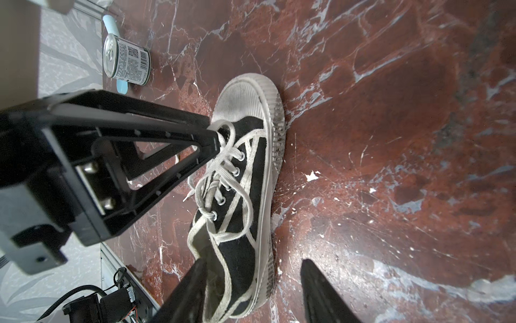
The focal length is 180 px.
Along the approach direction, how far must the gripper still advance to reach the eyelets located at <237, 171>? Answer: 9.5 cm
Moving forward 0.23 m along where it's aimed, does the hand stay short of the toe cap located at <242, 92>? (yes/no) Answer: no
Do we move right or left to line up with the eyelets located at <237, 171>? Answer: left
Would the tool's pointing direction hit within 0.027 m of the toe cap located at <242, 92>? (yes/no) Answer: no
